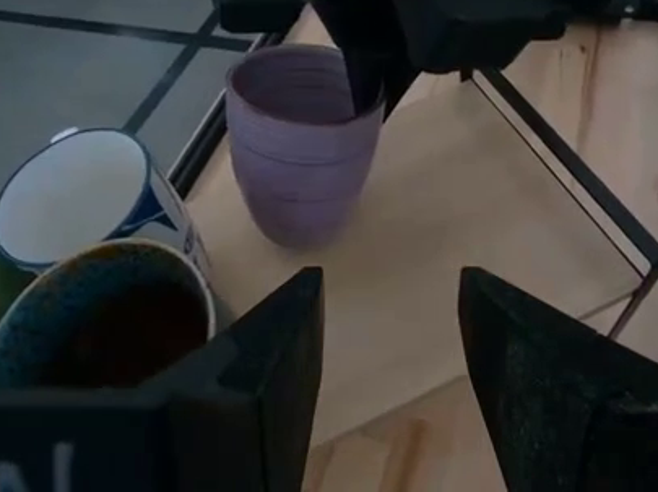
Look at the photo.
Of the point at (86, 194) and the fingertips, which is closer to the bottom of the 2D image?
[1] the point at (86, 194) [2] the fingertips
2
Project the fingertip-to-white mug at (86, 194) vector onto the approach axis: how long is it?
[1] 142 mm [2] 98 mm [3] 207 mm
1
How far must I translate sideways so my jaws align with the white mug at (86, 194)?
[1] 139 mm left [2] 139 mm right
1
